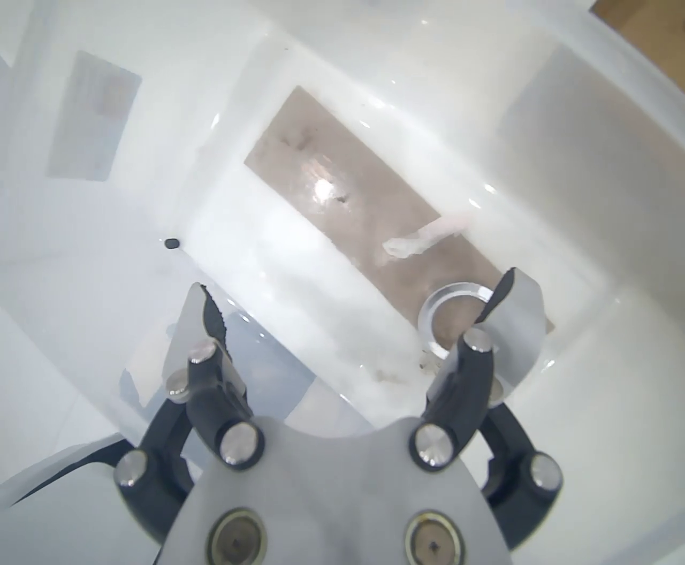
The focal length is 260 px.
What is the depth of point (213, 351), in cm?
8.2
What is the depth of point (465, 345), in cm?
8.0
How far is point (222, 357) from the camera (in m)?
0.082
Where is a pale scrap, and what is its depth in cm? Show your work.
Pixel: (423, 239)
Opposite edges: (388, 254), (469, 218)
Apparent size = sqrt((469 - 388)**2 + (254 - 218)**2) = 89 px
Actual size ~ 5.1 cm
Depth = focal length * actual size / apparent size = 260 * 5.1 / 89 = 14.9 cm
